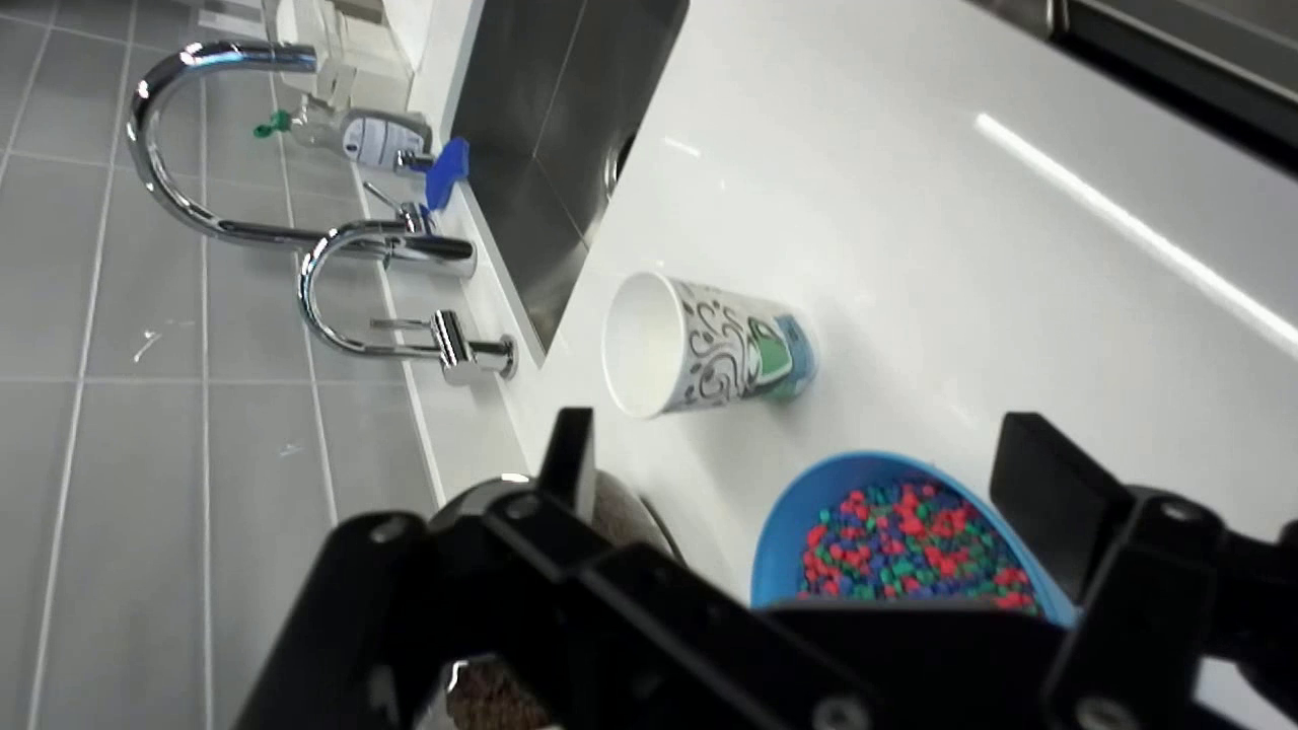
Q1. In this image, is the paper cup at <705, 346> narrower than 10 cm? Reply YES or NO.
A1. YES

Q2. What does the paper cup at <705, 346> measure lengthwise? [centimeters] A rough figure will do.
A2. 12

Q3. Tell me how far it is between the blue bowl at <854, 469> and the paper cup at <705, 346>. [centimeters] A rough figure will do.
A3. 10

